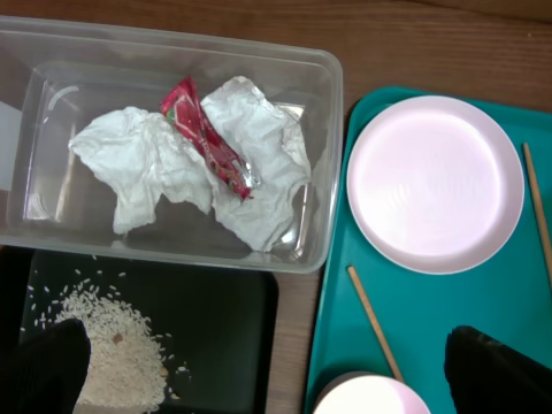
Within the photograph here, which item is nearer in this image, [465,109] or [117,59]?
[117,59]

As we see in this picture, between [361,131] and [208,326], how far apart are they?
0.26 m

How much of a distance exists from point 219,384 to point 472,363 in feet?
1.15

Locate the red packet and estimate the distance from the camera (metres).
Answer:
(207,136), 0.362 metres

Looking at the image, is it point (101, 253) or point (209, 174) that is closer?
point (101, 253)

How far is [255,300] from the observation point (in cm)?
39.3

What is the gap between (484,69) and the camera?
0.43 metres

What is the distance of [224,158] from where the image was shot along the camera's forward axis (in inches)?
14.36

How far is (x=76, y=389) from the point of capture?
89 millimetres

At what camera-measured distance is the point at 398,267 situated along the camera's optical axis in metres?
0.40

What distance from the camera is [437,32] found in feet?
1.41

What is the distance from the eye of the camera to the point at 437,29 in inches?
16.91

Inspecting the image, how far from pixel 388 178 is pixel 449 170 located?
69mm

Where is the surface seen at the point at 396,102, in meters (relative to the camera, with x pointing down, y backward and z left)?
(-0.116, -0.417, -0.133)

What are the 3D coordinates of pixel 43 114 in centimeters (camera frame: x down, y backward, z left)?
(-9.9, -39.1, 24.8)

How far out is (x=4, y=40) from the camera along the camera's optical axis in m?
0.32

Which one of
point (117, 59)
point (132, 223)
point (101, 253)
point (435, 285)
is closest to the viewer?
point (101, 253)

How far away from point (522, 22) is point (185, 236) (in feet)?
1.49

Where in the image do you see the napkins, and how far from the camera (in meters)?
[148,173], 0.376 meters
